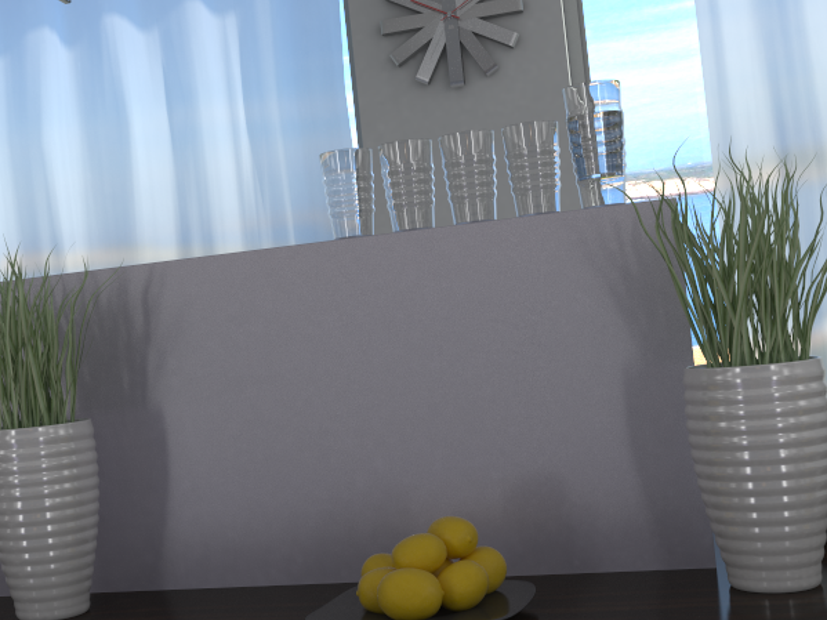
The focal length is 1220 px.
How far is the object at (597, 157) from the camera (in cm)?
154.9
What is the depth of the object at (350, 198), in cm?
164.4
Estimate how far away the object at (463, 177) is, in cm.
159.7
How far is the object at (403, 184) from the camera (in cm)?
162.0
